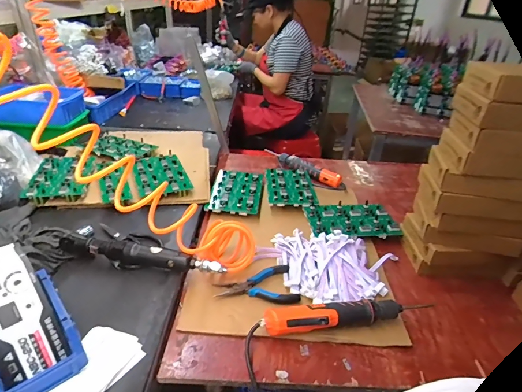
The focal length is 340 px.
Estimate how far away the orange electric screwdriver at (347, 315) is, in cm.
56.3
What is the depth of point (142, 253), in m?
0.600
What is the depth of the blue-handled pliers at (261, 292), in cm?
62.6
